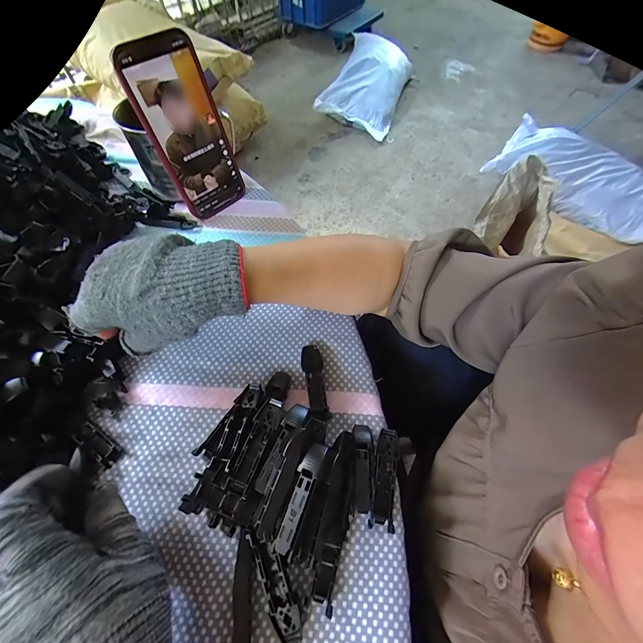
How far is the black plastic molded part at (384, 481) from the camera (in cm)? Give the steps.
Edge pixels: (387, 429), (382, 525)
Actual span across the view ≈ 7.3 cm
Apparent span = √((387 − 382)² + (525 − 429)²) = 96 px
Focal length ≈ 310 px
Distance from the camera = focal length × actual span / apparent span = 310 × 7.3 / 96 = 23.6 cm
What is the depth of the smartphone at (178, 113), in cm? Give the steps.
Edge pixels: (143, 36), (216, 214)
Actual span across the view ≈ 20.0 cm
Apparent span = √((216 − 143)² + (214 − 36)²) = 192 px
Distance from the camera = focal length × actual span / apparent span = 310 × 20.0 / 192 = 32.3 cm
